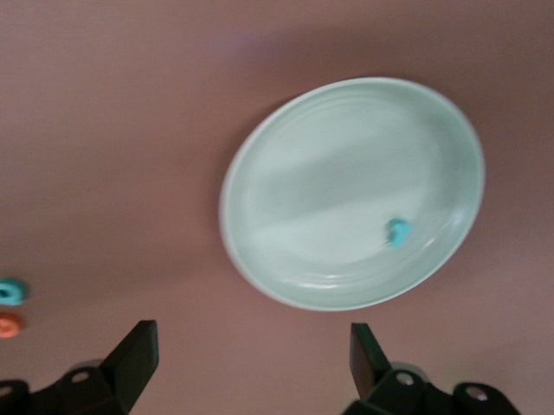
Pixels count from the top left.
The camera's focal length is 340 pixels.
**Question:** How much distance separates the camera from point <54, 104> (cm)? Digits only.
**Answer:** 22.1

**Question:** Depth estimate for point <28, 370>, please. Give it in cm. Digits only.
**Answer:** 34.7

**Question:** Point to a green plate, then give the depth in cm.
**Answer:** <260, 173>, 25.0 cm

